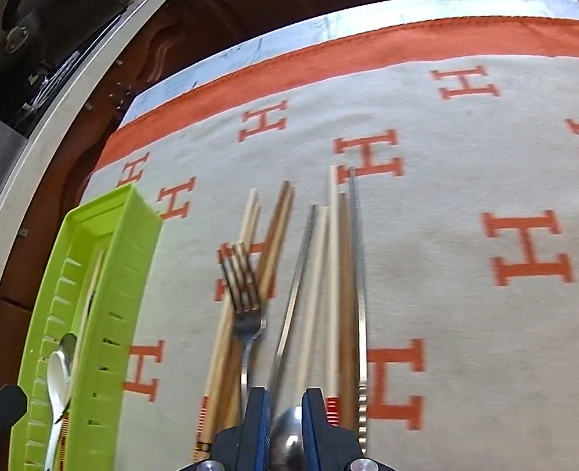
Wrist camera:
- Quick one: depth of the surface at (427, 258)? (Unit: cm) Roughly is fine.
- Close to 19 centimeters.
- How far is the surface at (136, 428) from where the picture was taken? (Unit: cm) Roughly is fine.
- Roughly 21 centimeters.
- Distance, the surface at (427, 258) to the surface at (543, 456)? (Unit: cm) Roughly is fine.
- ~12 centimeters
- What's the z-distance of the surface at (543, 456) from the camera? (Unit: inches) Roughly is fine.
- Somewhere near 4 inches.
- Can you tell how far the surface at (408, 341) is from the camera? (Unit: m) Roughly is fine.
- The camera is 0.17 meters from the surface at (408, 341).
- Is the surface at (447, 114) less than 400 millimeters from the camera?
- yes
